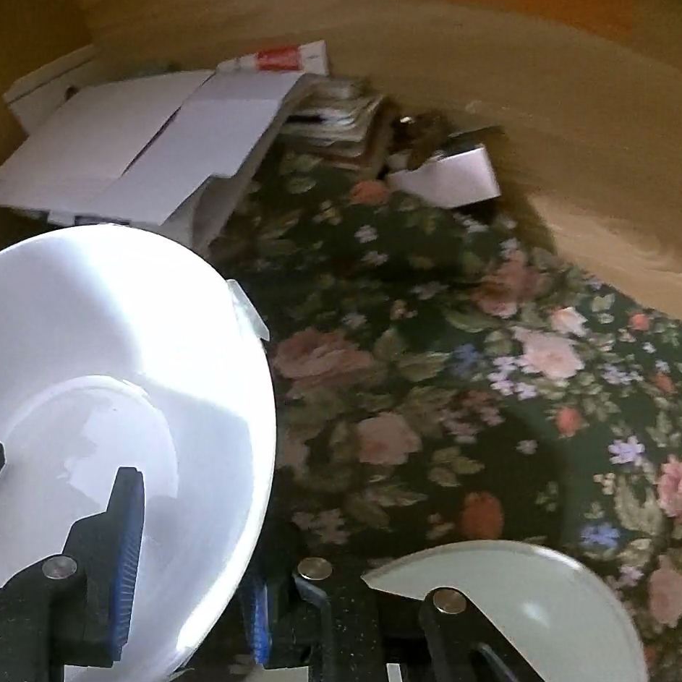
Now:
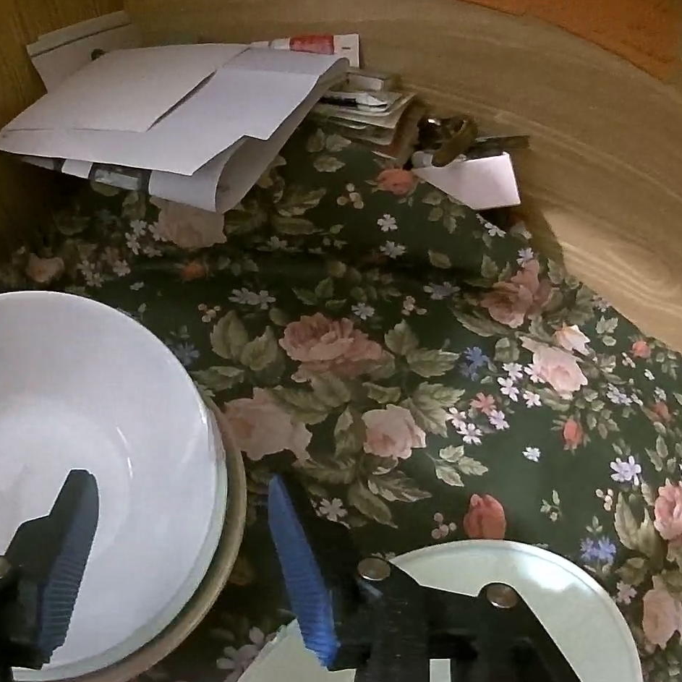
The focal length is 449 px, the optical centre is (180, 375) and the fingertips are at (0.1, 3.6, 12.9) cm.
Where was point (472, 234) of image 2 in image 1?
[451, 234]
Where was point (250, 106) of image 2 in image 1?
[216, 141]
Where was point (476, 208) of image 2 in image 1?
[453, 207]
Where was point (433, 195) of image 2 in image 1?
[406, 202]
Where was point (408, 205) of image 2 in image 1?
[384, 214]
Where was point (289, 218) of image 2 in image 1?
[270, 240]
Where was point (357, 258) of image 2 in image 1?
[343, 270]
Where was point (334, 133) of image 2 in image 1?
[303, 153]
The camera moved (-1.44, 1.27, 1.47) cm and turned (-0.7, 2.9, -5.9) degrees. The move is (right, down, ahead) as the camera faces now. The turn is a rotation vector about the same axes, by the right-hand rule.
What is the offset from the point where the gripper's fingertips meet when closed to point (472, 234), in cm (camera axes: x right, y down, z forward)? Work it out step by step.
Same point in image 1: (451, 234)
Lens distortion: too large to triangulate
Depth ~ 21.5 cm
Right of the camera ~ 17.3 cm
Down from the camera ~ -8.3 cm
From the fingertips = (right, down, depth) - fingertips = (17.3, -8.3, 21.5) - (0.1, 3.6, 12.9) = (17.2, -11.9, 8.6) cm
Between the fingers? no
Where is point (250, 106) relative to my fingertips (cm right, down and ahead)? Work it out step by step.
Same point in image 1: (216, 141)
Lens distortion: too large to triangulate
Depth ~ 18.9 cm
Right of the camera ~ 3.4 cm
Down from the camera ~ -13.1 cm
From the fingertips = (right, down, depth) - fingertips = (3.4, -13.1, 18.9) - (0.1, 3.6, 12.9) = (3.3, -16.7, 6.0) cm
Between the fingers? no
